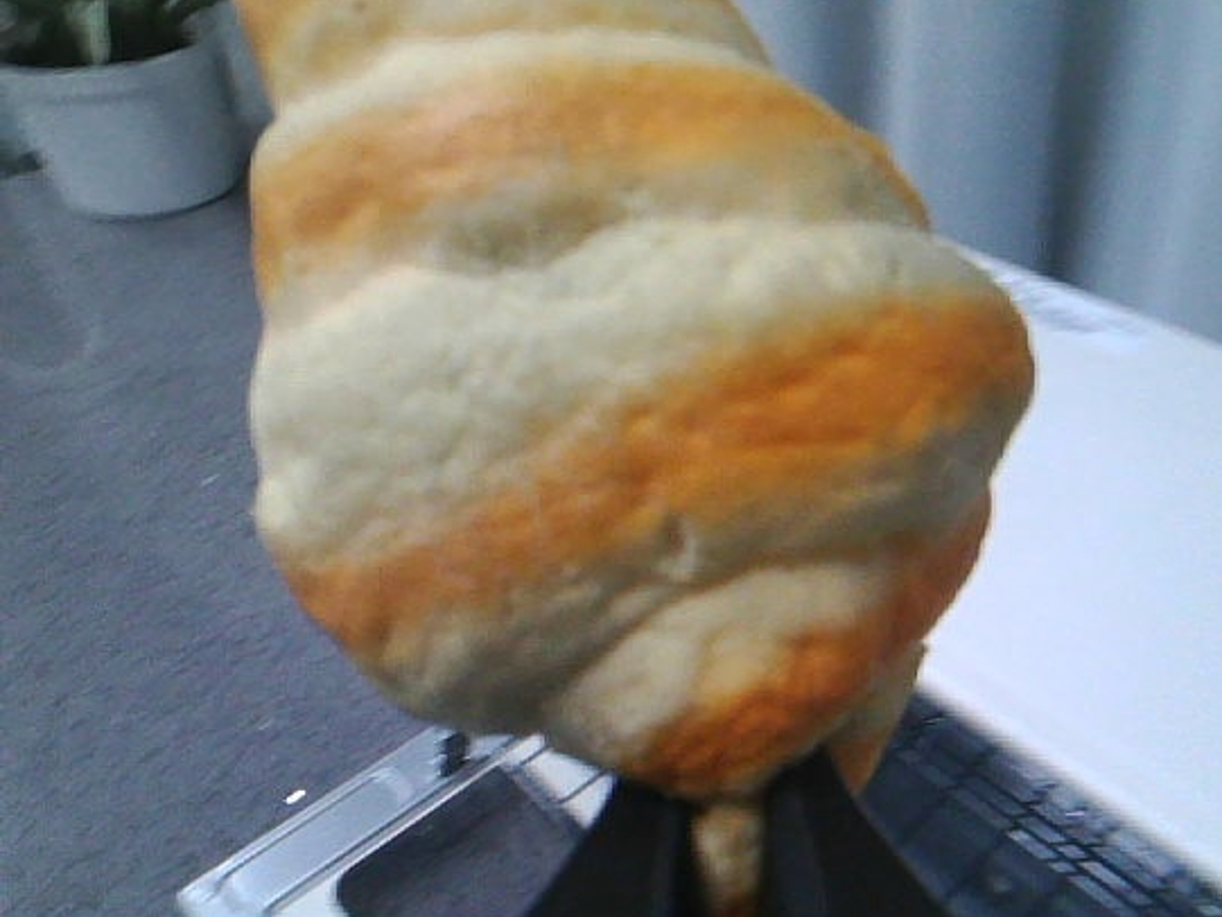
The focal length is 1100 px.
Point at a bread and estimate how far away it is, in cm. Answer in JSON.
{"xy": [640, 400], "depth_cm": 8.8}
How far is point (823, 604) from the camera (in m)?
0.094
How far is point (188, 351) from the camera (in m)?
0.742
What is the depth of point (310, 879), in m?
0.399
